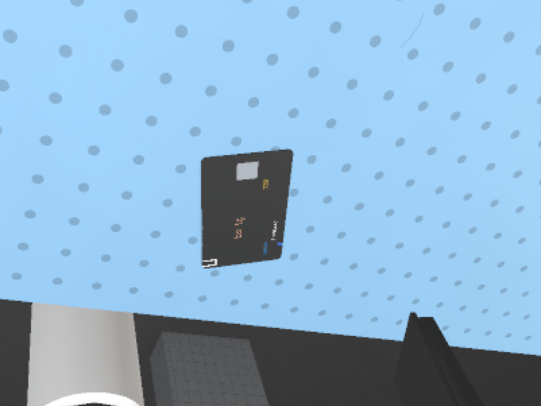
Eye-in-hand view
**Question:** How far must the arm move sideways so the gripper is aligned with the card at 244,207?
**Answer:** About 30 mm right, I think.

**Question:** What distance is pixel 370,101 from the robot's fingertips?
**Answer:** It's 257 mm.

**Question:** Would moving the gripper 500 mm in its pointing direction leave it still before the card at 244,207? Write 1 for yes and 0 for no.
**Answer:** 0

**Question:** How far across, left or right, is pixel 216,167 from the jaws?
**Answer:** My estimate is 13 mm right.

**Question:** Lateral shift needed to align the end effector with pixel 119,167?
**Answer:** It comes to 41 mm left.

